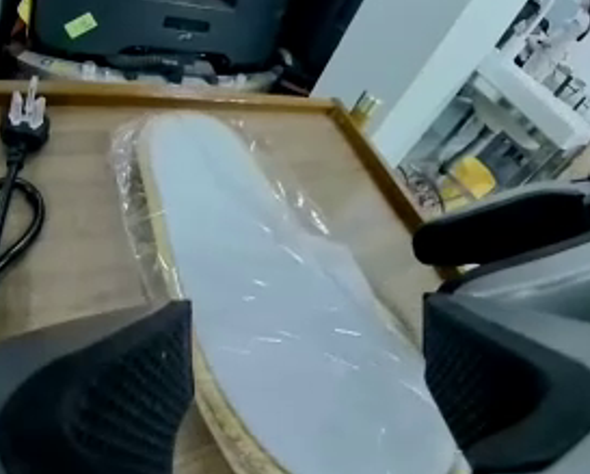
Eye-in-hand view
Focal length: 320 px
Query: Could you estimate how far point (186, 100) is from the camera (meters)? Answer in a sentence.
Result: The range from the camera to point (186, 100) is 0.247 meters.
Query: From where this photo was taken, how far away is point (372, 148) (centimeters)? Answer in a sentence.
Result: Along the camera's viewing axis, point (372, 148) is 32.1 centimeters out.
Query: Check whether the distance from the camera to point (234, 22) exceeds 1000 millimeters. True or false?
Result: False
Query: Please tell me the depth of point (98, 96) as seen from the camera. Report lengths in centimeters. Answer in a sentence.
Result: Point (98, 96) lies at roughly 20.8 centimeters from the camera.
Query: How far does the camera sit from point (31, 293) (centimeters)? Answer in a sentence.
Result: The estimated depth of point (31, 293) from the camera is 14.9 centimeters.
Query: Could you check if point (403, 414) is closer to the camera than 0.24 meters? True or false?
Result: True
